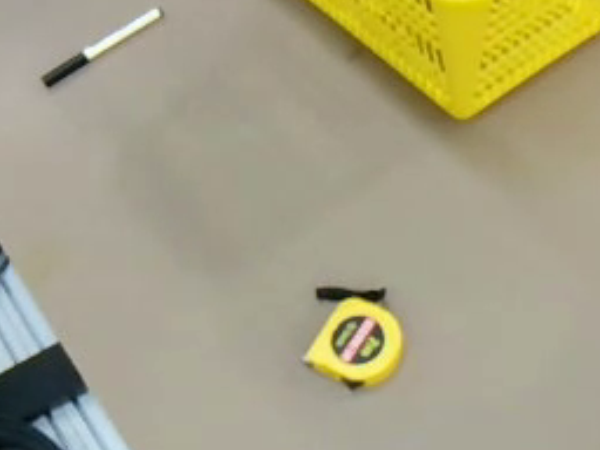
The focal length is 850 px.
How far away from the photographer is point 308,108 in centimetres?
77.4

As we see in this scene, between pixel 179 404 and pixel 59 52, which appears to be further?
pixel 59 52

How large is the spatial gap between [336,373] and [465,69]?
0.831ft

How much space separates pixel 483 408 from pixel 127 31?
1.859 ft

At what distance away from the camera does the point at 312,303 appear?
66.8 centimetres

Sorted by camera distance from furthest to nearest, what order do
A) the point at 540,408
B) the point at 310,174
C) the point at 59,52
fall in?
the point at 59,52
the point at 310,174
the point at 540,408

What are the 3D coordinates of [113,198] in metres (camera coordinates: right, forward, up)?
(-0.173, 0.787, 0.028)

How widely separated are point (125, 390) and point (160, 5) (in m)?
0.45

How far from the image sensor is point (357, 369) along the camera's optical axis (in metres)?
0.61

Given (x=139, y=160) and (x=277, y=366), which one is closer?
(x=277, y=366)

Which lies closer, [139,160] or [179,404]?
[179,404]

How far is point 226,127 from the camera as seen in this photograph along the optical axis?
0.79 m

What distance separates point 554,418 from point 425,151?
256 millimetres

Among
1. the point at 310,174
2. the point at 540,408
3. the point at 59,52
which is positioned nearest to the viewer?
the point at 540,408

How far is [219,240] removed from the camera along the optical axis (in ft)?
2.38

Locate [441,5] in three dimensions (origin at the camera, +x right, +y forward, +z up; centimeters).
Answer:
(9.6, 57.9, 15.5)

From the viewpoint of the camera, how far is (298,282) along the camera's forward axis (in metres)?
0.68

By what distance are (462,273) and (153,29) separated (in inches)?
17.90

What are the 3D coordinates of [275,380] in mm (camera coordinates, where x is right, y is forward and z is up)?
(-19, 640, -117)

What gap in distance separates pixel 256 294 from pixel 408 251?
12.7 cm

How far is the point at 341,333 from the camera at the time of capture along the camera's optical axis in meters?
0.62

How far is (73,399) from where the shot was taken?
85.8 cm

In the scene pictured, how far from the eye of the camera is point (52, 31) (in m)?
0.95
